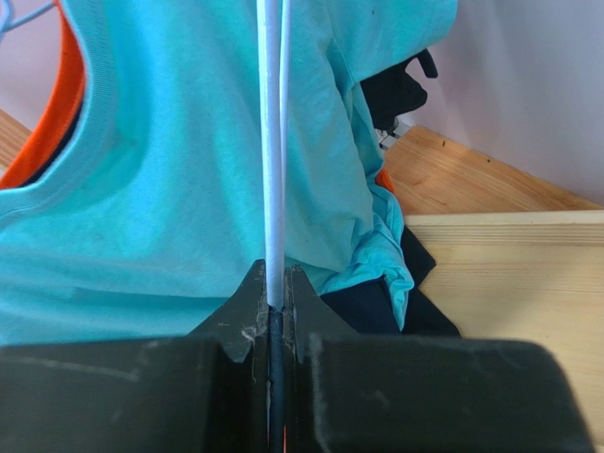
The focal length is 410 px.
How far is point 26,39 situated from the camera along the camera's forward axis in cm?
38.1

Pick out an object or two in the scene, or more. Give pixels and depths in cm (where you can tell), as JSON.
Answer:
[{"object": "thin pale-blue wire hanger", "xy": [272, 142]}, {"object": "turquoise cotton t-shirt", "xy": [168, 188], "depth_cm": 24.3}]

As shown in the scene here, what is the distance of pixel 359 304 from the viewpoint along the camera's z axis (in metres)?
0.46

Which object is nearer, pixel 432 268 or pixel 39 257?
pixel 39 257

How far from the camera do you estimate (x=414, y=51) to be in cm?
35.3

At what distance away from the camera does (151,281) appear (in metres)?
0.28

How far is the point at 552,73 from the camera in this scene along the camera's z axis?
38.9 cm

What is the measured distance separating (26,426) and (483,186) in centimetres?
59.7

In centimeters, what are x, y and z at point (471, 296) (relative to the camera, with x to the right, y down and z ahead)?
(19.7, 8.1, 48.2)

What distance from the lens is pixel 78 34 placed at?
0.19m

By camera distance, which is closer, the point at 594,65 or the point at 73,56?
the point at 73,56

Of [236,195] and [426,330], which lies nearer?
[236,195]

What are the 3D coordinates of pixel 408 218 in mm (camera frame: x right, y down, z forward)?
(135, -10, 528)

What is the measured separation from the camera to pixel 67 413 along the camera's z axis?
0.099 feet

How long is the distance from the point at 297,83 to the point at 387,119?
145mm

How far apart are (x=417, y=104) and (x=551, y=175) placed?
8.01 inches

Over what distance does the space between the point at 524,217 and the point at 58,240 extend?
448 millimetres

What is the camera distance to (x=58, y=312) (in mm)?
244
